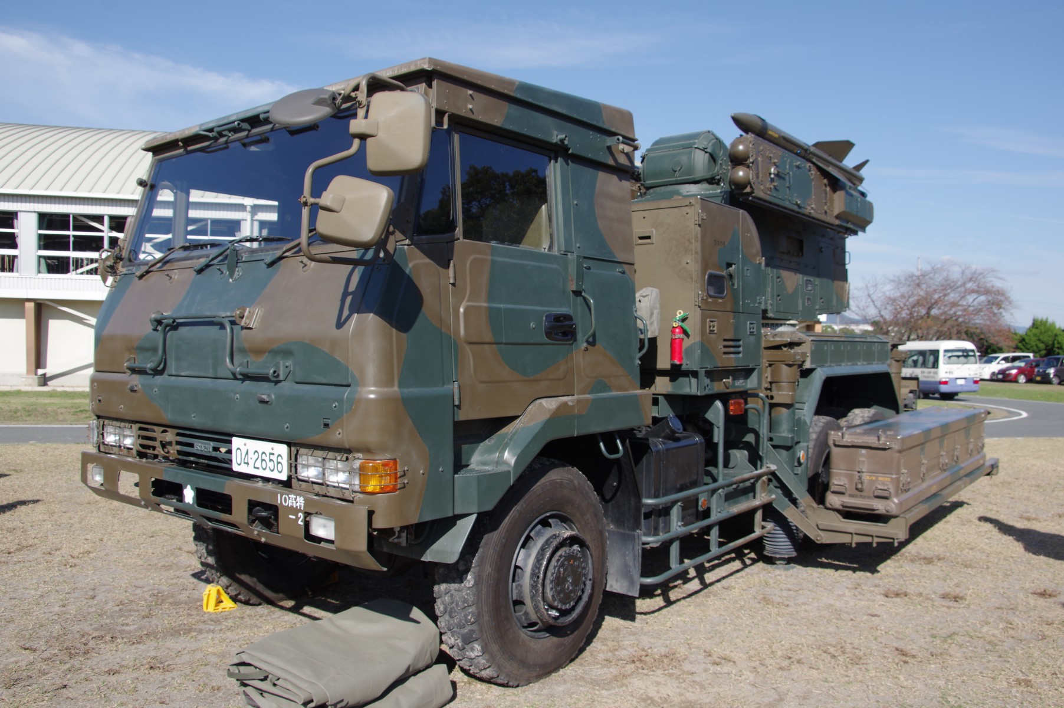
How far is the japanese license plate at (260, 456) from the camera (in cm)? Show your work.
Endpoints: (231, 454), (288, 462)
True size ≈ 24.9 cm
Size in pixels = √((288 - 231)² + (462 - 454)²) = 58 px
Focal length ≈ 920 px
Distance from the camera = focal length × true size / size in pixels = 920 × 24.9 / 58 = 395.0 cm
